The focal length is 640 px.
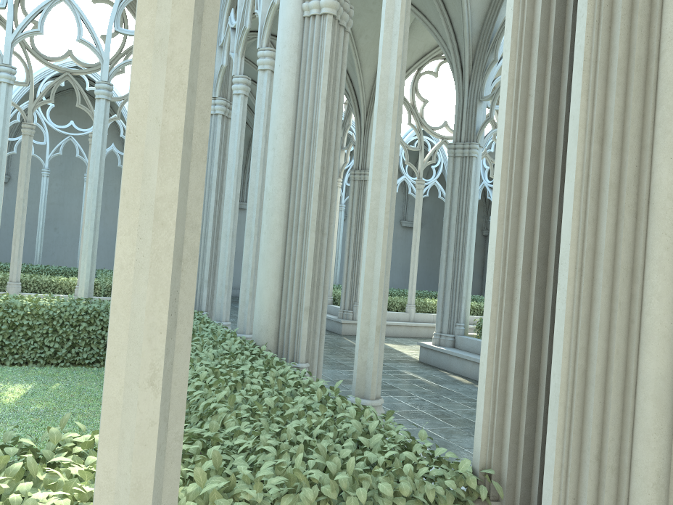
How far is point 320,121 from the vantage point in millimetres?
5545

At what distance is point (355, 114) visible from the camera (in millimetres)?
16048

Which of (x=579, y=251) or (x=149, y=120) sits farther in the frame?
(x=579, y=251)

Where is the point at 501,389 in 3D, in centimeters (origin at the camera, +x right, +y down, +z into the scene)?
(64, 53, 248)

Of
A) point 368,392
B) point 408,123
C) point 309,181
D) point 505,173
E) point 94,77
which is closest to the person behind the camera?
point 505,173

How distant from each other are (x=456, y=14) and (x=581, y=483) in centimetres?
1072

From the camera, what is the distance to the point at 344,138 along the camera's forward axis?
1761cm

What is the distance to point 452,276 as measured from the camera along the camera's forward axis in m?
11.6

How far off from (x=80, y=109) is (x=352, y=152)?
37.1 ft

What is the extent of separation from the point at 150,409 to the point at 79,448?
1010 millimetres

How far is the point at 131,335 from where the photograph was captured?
1.57m

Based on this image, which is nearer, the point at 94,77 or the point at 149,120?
the point at 149,120

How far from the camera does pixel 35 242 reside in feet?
81.6

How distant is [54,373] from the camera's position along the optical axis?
25.8 ft

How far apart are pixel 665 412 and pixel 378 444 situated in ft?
3.91

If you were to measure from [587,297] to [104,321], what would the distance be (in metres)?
7.49

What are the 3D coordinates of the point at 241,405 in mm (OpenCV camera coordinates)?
(-488, 788, 3330)

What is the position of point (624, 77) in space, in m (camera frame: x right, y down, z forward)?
(0.95, -0.58, 2.10)

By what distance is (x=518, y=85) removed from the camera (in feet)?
8.24

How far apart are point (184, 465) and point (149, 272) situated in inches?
44.7

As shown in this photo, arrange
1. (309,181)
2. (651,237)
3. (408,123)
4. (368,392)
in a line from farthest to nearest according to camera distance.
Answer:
1. (408,123)
2. (309,181)
3. (368,392)
4. (651,237)

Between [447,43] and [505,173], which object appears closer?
[505,173]

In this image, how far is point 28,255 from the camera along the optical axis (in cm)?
2480
